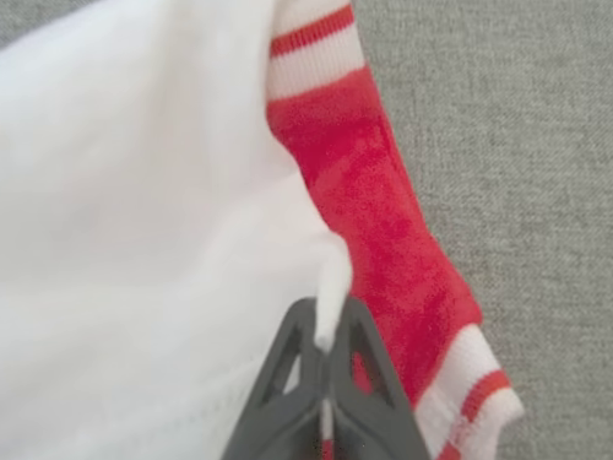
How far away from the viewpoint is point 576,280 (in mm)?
121

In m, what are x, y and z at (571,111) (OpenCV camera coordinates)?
(0.063, -0.028, 0.140)

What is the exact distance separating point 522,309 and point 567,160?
39mm

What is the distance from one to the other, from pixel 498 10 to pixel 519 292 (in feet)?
0.254

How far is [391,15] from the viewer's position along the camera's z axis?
5.96 inches

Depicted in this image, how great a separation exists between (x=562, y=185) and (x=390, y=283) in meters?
0.051

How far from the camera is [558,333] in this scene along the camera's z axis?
116 millimetres

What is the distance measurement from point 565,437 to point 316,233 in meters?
0.060

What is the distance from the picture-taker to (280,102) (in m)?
0.116

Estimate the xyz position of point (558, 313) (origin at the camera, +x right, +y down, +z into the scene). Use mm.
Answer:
(51, 17, 118)

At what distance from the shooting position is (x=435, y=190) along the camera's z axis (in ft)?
0.422

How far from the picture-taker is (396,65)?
0.471 ft

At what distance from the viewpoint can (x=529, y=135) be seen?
13.6 centimetres

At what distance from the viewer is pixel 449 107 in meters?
0.139

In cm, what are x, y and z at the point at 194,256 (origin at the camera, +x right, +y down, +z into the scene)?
(-2.0, 0.5, 11.0)

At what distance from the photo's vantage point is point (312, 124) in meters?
0.117
